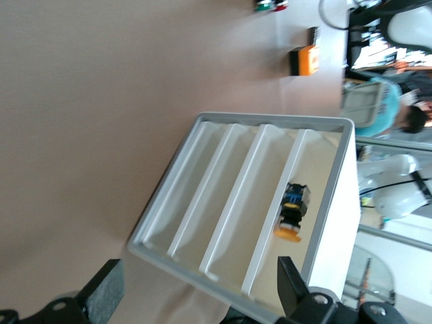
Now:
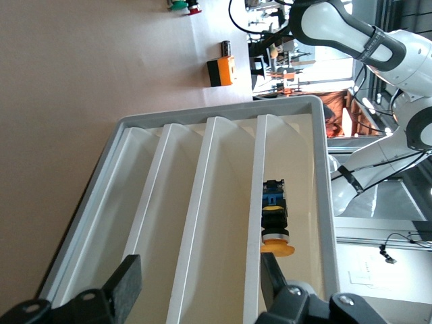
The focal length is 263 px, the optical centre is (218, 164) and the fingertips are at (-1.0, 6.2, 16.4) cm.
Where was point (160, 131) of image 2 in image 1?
[225, 127]
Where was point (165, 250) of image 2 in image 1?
[212, 218]
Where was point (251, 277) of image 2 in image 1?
[258, 249]
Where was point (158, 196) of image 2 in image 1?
[216, 176]
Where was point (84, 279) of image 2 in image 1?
[160, 227]
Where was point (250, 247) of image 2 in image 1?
[263, 230]
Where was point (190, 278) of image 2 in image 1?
[222, 241]
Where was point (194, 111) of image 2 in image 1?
[251, 117]
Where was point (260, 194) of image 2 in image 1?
[282, 193]
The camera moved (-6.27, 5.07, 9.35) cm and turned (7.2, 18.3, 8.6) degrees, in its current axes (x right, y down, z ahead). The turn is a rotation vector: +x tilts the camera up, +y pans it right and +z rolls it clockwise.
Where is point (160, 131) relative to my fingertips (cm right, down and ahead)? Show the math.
In image 1: (225, 127)
Lens distortion: small
With the camera's turn undone = (225, 127) rotated by (-7.2, -18.3, -8.6) degrees = (136, 165)
Parallax in y = 165 - 131 = 34 px
Pixels from centre = 165 - 164 = 1 px
Depth = (focal length * move down - pixels from centre * move ahead) / parallax = (263 * 5.07 - 1 * 9.35) / 34 = (1333.41 - 9.35) / 34 = 1324.06 / 34 = 38.9 cm
Right of the camera = (x - centre x) * depth / focal length = (160 - 218) * 38.9 / 263 = -8.6 cm
Down from the camera = (y - centre y) * depth / focal length = (131 - 164) * 38.9 / 263 = -4.9 cm
Offset = (right, down, depth) - fingertips = (-8.6, -4.9, 38.9) - (-1.0, 6.2, 16.4) = (-7.6, -11.1, 22.5) cm
Would closing now pinch that exact spot? no
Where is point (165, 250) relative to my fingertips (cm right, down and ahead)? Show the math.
In image 1: (212, 218)
Lens distortion: small
With the camera's turn undone = (212, 218) rotated by (-7.2, -18.3, -8.6) degrees = (135, 265)
Parallax in x = 135 - 165 = -30 px
Pixels from centre = 135 - 218 = -83 px
Depth = (focal length * move right - pixels from centre * move ahead) / parallax = (263 * (-6.27) - (-83) * 9.35) / (-30) = (-1649.01 - (-776.05)) / (-30) = -872.96 / (-30) = 29.1 cm
Right of the camera = (x - centre x) * depth / focal length = (165 - 218) * 29.1 / 263 = -5.9 cm
Down from the camera = (y - centre y) * depth / focal length = (250 - 164) * 29.1 / 263 = 9.5 cm
Offset = (right, down, depth) - fingertips = (-5.9, 9.5, 29.1) - (-1.0, 6.2, 16.4) = (-4.9, 3.3, 12.7) cm
Would closing now pinch that exact spot? no
